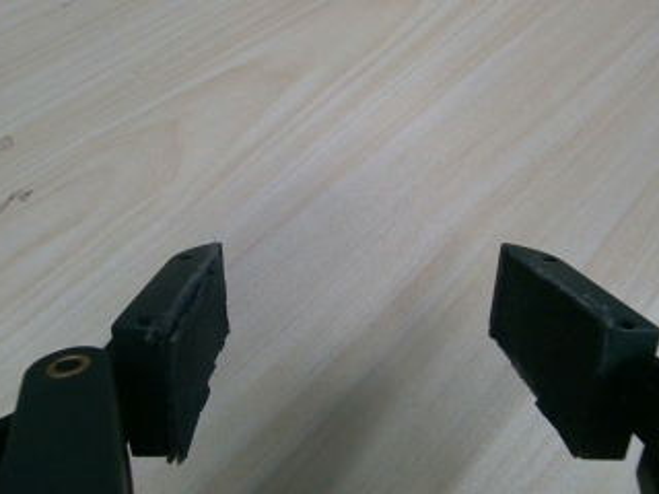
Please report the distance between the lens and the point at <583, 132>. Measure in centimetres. It's roughly 18.3 centimetres from the lens.
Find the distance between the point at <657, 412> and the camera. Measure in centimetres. 6.9 centimetres.
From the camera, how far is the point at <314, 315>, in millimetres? 144 millimetres or so.
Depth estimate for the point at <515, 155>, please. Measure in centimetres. Looks like 17.6 centimetres.
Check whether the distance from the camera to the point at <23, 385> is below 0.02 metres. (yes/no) no
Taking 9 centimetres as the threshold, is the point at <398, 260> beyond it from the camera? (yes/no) yes
